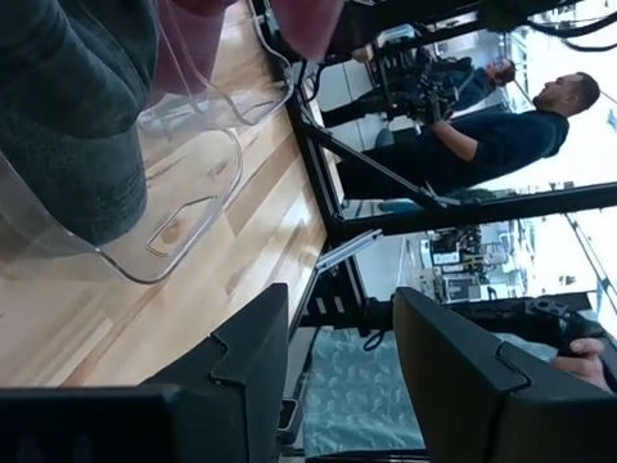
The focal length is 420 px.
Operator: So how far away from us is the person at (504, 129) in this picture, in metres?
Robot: approx. 1.864 m
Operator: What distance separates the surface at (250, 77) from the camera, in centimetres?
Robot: approx. 70.9 cm
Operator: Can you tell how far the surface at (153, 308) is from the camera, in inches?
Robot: approx. 15.0 in
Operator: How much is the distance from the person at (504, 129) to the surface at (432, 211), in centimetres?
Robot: approx. 124.0 cm
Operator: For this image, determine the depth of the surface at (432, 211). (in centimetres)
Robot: approx. 87.8 cm
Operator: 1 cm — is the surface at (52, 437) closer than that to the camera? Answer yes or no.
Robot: no
